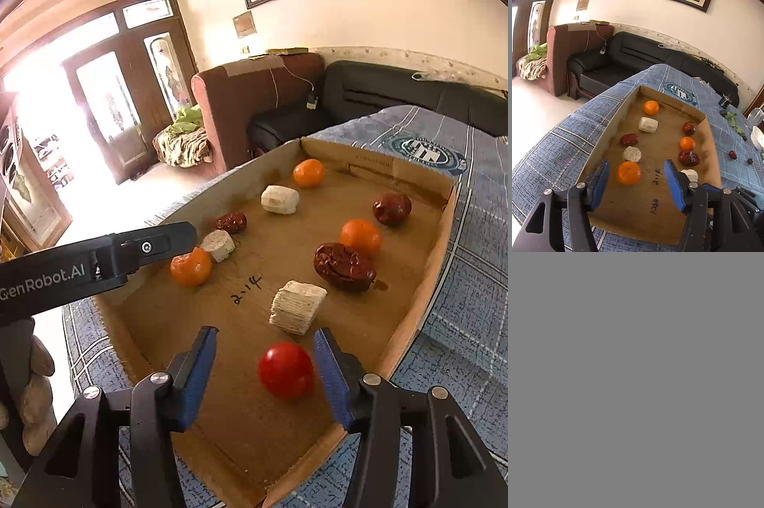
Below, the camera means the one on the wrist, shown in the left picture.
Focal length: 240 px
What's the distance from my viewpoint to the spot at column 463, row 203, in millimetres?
The spot at column 463, row 203 has a depth from the camera of 186 mm.
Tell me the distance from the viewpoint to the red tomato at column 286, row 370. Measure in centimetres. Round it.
The camera is separated from the red tomato at column 286, row 370 by 10 cm.
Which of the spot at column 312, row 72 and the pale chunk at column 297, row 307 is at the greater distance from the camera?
Of the spot at column 312, row 72 and the pale chunk at column 297, row 307, the camera is farther from the spot at column 312, row 72.
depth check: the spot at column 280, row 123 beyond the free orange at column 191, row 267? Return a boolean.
True
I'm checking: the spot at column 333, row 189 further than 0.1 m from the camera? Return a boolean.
True
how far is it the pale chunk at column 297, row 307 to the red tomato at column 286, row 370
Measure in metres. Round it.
The straight-line distance between the pale chunk at column 297, row 307 and the red tomato at column 286, row 370 is 0.04 m.
